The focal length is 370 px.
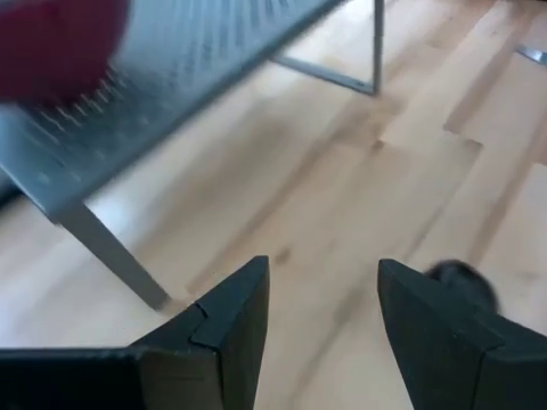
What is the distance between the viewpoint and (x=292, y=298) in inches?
10.81

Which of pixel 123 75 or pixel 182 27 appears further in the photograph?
pixel 182 27

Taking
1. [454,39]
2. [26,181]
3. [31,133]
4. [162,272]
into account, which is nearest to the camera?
[26,181]

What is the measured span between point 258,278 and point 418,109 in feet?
1.123

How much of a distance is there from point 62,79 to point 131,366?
0.209 metres

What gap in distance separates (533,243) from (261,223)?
0.213 meters

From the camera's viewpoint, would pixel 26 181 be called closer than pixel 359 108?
Yes

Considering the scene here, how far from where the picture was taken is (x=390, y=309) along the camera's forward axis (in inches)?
3.68

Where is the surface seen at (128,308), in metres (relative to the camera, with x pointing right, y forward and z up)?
(-0.114, 0.294, -0.081)

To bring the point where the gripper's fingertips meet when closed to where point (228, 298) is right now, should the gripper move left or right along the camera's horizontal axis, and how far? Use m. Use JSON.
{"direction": "left", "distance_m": 0.025}

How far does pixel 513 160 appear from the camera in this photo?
31.4cm

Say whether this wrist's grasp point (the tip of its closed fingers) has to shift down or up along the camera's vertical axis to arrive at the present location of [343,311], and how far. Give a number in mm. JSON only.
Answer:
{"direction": "down", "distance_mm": 56}

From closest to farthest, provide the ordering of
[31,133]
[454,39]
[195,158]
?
[31,133] → [195,158] → [454,39]

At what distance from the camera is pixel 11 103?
0.662 feet

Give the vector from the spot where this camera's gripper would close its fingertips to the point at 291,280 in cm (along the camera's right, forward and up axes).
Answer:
(-0.1, 17.5, -3.8)

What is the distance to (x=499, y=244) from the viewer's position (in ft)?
0.885

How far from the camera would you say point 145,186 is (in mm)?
374

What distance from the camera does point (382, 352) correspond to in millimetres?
240

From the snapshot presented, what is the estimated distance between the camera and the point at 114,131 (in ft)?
0.691

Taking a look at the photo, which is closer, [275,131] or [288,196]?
[288,196]

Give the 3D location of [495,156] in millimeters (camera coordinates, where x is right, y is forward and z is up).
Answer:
(199, 320, 43)

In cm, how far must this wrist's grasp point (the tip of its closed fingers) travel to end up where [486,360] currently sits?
5.7

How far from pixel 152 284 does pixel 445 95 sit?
0.338 meters

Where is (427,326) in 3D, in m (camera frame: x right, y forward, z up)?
(0.032, 0.073, -0.025)

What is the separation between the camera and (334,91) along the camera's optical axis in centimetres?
41.4

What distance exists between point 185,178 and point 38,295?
0.528 feet

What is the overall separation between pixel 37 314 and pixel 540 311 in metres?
0.379
